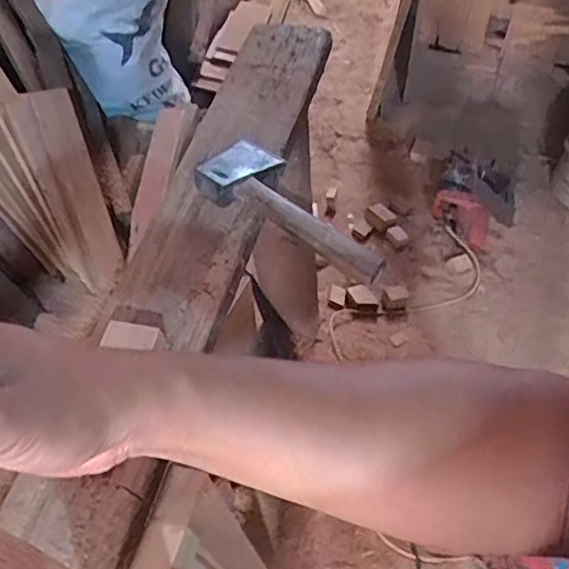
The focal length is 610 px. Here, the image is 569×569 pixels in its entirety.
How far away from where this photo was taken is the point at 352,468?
1.036 feet

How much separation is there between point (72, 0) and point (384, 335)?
1077mm

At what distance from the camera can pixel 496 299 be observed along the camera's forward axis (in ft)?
5.405

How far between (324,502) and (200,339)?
0.358m

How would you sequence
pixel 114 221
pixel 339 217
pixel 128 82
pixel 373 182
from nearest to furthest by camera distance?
pixel 114 221
pixel 128 82
pixel 339 217
pixel 373 182

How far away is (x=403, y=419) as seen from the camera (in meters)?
0.315

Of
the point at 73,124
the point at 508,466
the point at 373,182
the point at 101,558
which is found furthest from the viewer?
the point at 373,182

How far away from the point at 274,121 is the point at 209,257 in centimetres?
25.8

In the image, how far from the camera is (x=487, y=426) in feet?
1.029

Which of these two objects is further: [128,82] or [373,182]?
[373,182]

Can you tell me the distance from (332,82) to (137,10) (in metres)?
0.818

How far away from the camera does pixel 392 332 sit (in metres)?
1.579

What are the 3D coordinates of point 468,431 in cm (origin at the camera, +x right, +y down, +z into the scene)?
(9.5, 7.5, 31.4)

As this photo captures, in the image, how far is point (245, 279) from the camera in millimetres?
1251

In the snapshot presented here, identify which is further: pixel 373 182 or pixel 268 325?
pixel 373 182

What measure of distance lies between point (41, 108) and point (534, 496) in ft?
3.821

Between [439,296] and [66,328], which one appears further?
[439,296]

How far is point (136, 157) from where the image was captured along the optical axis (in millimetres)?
1604

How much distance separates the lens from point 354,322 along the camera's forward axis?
5.123 ft

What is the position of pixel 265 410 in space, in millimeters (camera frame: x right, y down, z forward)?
(-9, 64, 306)

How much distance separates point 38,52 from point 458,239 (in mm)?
1186

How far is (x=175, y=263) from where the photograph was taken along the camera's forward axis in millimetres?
706

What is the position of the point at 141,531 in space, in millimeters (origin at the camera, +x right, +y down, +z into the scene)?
(-136, 235, 578)
